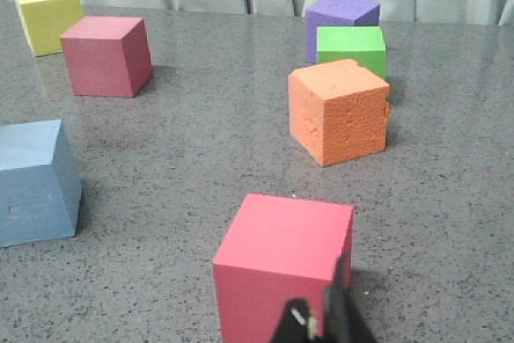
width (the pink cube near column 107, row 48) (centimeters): 8.2
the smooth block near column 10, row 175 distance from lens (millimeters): 355
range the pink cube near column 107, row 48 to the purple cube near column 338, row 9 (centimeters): 23.5
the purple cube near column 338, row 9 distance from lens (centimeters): 59.9
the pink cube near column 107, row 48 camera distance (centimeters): 53.8
